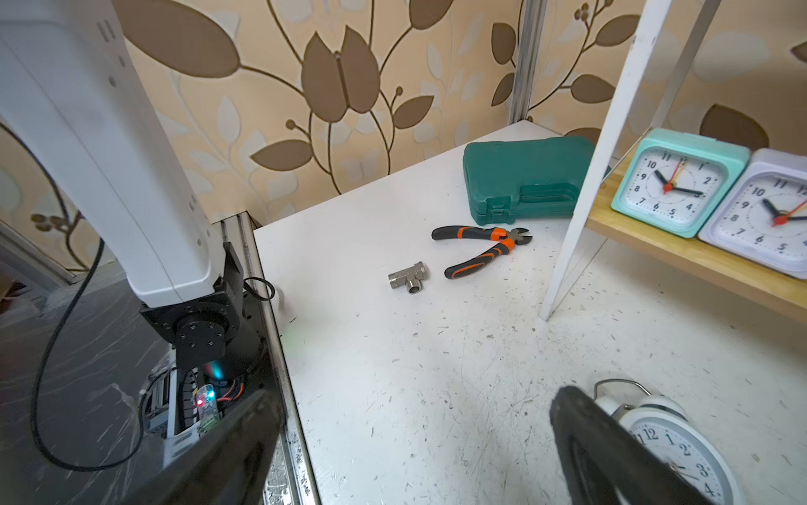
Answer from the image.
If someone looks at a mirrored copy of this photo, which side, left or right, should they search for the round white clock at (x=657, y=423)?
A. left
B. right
A.
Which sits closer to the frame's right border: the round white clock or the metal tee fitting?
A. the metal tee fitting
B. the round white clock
B.
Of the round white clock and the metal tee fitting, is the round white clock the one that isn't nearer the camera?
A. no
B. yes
A.
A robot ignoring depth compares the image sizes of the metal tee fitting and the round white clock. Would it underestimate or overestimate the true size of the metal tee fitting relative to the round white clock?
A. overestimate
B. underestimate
B.
